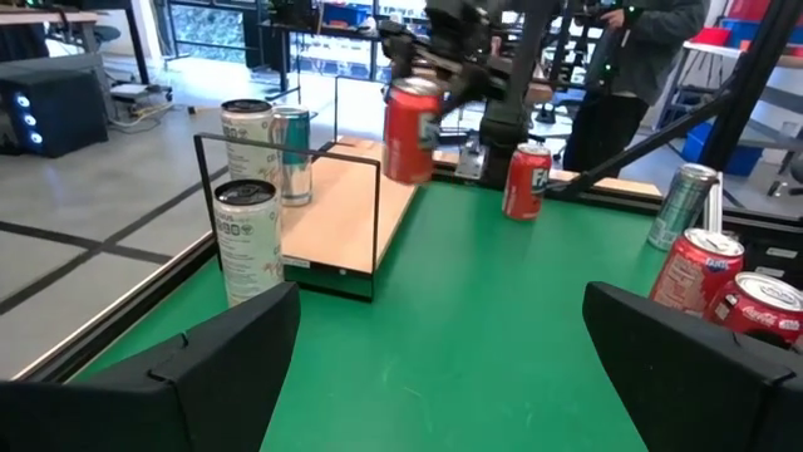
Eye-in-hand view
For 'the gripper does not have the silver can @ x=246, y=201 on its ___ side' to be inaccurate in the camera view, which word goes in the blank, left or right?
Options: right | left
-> left
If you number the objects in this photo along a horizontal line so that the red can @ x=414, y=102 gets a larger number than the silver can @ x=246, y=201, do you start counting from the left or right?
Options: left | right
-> left
